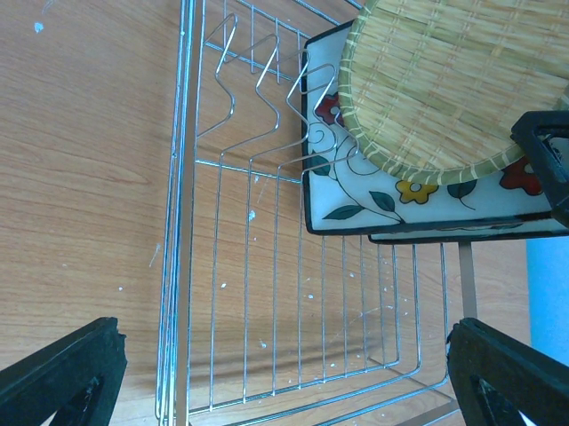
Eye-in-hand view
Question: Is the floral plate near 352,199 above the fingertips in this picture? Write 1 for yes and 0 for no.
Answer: 1

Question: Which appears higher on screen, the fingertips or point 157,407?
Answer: the fingertips

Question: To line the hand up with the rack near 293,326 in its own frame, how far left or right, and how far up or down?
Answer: right by 0.9 centimeters; down by 17.8 centimeters

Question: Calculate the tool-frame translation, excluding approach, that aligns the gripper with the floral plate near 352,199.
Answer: right by 6.2 centimeters; down by 5.1 centimeters

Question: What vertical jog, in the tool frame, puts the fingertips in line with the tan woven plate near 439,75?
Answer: up by 5.6 centimeters

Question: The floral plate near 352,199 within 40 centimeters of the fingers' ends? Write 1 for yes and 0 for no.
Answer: 1

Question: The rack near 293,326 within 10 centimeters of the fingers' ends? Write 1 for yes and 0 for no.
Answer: 0

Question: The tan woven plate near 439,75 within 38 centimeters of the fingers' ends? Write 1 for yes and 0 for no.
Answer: 1

